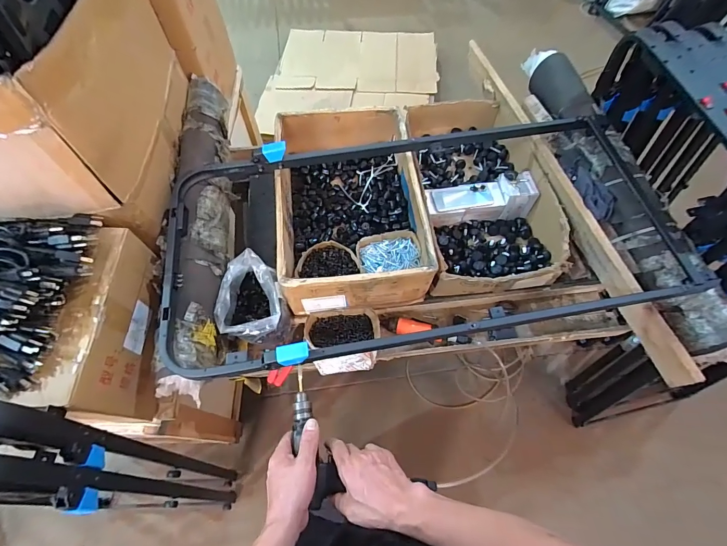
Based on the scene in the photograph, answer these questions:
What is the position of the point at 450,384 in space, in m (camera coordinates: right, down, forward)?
(0.341, 0.438, 1.413)

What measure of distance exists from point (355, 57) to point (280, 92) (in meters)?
0.58

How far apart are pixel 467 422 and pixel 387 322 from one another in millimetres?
712

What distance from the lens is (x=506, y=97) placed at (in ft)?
3.45

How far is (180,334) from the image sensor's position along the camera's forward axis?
689 millimetres

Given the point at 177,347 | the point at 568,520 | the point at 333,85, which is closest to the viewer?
the point at 177,347

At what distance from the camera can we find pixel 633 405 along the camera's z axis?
4.707 feet

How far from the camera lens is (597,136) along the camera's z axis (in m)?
0.91

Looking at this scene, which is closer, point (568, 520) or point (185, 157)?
point (185, 157)

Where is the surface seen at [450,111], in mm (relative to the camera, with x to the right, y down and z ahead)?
(264, -491, 1094)

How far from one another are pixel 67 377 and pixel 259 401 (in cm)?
89.5

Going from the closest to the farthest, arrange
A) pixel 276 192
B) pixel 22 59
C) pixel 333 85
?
pixel 22 59
pixel 276 192
pixel 333 85

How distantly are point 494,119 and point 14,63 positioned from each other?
43.42 inches

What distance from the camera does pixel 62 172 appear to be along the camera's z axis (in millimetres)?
619

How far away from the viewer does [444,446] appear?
4.577 feet

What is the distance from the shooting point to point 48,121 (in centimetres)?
54.9

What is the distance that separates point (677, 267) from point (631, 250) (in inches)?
3.74

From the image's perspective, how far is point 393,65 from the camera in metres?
2.29

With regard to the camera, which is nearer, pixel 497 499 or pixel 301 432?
pixel 301 432

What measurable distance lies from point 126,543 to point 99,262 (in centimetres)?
117.3

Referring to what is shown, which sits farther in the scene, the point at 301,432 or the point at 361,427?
the point at 361,427

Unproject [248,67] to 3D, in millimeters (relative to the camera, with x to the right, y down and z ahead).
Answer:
(-781, -1397, 2440)

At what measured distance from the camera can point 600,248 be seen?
84.5 centimetres
